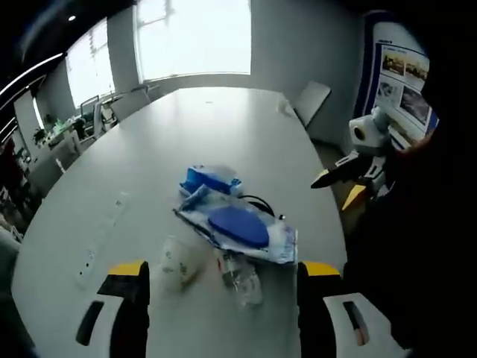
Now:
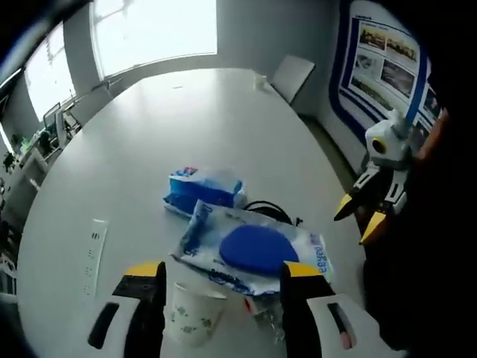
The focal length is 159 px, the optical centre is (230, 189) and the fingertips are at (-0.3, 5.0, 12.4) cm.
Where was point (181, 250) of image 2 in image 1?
[181, 208]
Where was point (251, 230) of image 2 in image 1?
[236, 211]
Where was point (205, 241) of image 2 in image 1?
[199, 208]
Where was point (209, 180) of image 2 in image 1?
[215, 174]
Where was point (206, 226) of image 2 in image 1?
[203, 201]
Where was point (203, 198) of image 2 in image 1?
[209, 187]
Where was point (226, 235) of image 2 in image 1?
[215, 209]
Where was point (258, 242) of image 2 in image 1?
[238, 218]
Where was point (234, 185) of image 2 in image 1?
[231, 179]
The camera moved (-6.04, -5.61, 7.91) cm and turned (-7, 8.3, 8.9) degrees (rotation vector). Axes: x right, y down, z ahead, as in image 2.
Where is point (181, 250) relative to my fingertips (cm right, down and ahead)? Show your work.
Same point in image 1: (181, 208)
Lens distortion: small
Corrected for the turn = (181, 208) rotated by (7, -8.3, -8.9) degrees = (157, 199)
Disparity in y = 199 - 250 = -51 px
Pixels from centre = 199 - 189 = 10 px
Depth = (focal length * move down - pixels from centre * move ahead) / disparity = (159 * (-5.61) - 10 * 7.91) / (-51) = (-891.99 - 79.1) / (-51) = -971.09 / (-51) = 19.0 cm
Right of the camera ~ -6.4 cm
Down from the camera ~ 7.9 cm
From the fingertips = (right, down, depth) - fingertips = (-6.4, 7.9, 19.0) - (-0.3, 5.0, 12.4) = (-6.1, 2.9, 6.6) cm
Between the fingers? no
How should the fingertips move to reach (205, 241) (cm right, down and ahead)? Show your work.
Same point in image 1: (199, 208)
Lens distortion: small
Corrected for the turn = (199, 208) rotated by (7, -8.3, -8.9) degrees = (177, 195)
Disparity in y = 195 - 241 = -46 px
Pixels from centre = 195 - 189 = 6 px
Depth = (focal length * move down - pixels from centre * move ahead) / disparity = (159 * (-5.61) - 6 * 7.91) / (-46) = (-891.99 - 47.46) / (-46) = -939.45 / (-46) = 20.4 cm
Right of the camera ~ -3.4 cm
Down from the camera ~ 6.9 cm
From the fingertips = (right, down, depth) - fingertips = (-3.4, 6.9, 20.4) - (-0.3, 5.0, 12.4) = (-3.1, 1.9, 8.0) cm
Between the fingers? no
